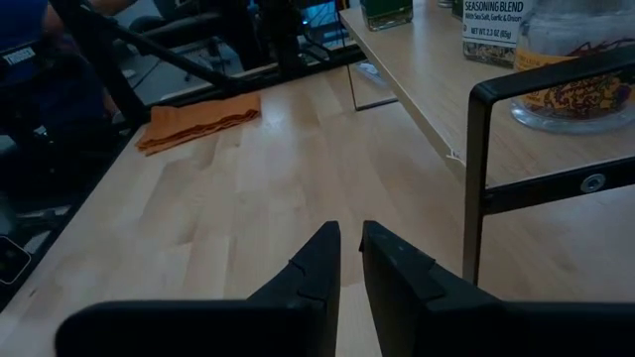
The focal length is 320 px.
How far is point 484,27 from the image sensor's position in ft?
0.573

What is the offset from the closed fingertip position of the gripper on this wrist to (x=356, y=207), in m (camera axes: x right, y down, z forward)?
(0.027, 0.010, 0.226)

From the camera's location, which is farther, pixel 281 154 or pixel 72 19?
pixel 72 19

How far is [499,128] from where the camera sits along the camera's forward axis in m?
0.131

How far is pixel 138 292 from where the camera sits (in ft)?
1.017

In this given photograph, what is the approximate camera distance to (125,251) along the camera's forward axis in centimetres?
36.5

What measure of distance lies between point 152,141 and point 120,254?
29.4cm

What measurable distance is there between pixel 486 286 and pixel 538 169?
6.23 inches

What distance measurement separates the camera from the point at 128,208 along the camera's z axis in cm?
44.0

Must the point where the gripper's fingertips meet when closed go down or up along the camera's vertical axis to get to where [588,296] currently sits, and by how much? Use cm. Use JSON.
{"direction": "down", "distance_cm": 5.9}

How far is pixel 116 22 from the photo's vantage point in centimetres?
63.8

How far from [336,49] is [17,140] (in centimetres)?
75.4

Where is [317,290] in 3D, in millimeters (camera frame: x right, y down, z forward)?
(0, 21, 62)

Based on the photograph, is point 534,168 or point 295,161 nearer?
point 534,168

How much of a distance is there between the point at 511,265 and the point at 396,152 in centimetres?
19.1

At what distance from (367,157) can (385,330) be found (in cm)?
33.4

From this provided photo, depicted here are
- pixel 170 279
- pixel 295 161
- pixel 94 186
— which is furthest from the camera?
pixel 94 186

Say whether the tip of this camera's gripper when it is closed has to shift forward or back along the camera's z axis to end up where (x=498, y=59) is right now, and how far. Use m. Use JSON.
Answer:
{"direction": "forward", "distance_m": 0.068}

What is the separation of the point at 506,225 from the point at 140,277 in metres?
0.352

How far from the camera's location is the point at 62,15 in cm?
58.7

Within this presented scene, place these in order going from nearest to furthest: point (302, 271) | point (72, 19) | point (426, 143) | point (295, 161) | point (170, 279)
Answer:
1. point (302, 271)
2. point (170, 279)
3. point (426, 143)
4. point (295, 161)
5. point (72, 19)

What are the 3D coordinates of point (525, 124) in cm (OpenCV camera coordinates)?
(8.2, -2.3, 12.8)

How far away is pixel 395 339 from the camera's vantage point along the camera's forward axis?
0.240 ft

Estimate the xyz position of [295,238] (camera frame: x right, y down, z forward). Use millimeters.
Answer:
(-25, 57, 320)

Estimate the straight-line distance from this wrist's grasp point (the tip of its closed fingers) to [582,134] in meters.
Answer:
0.092

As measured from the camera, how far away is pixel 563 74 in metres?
0.087

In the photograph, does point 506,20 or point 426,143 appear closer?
point 506,20
